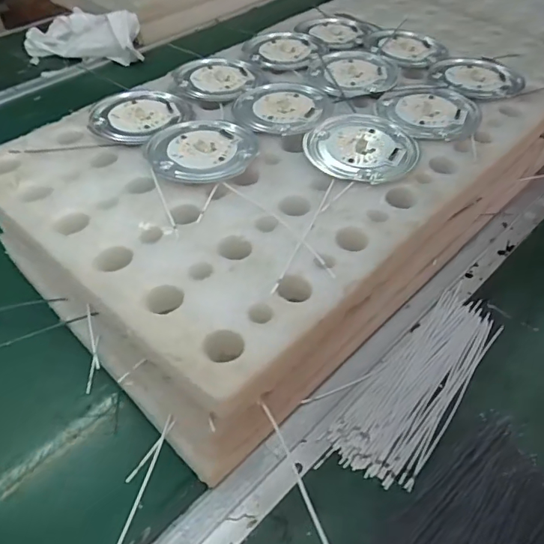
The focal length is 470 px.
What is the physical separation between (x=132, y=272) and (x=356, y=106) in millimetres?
307

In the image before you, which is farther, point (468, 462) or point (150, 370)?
point (468, 462)

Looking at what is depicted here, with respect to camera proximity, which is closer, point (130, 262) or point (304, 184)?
point (130, 262)

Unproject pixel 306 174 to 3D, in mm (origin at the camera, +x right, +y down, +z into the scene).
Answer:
(32, -89, 428)

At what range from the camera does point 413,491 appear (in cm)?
37.2

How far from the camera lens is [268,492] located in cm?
37.1

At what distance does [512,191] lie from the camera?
58.6 cm

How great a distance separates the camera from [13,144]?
466mm

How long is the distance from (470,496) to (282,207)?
275 millimetres

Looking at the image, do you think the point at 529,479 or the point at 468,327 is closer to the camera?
the point at 529,479

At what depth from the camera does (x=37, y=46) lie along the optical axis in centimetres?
89.7

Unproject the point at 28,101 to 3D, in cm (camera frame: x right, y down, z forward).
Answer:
(-41.7, -29.2, 80.7)

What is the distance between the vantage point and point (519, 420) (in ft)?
1.34

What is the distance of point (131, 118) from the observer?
483 millimetres

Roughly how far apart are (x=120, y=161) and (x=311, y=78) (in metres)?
0.24

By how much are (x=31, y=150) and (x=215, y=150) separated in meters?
0.18

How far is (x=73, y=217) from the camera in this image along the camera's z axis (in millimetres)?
396

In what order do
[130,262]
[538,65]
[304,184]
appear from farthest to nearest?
[538,65]
[304,184]
[130,262]

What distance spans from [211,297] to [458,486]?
246 mm

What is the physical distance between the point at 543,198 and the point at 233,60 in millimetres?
432

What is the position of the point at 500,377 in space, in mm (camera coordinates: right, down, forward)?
(213, 98, 438)

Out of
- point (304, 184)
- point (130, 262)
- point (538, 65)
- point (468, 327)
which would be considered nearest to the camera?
point (130, 262)

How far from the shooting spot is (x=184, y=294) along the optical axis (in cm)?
33.9
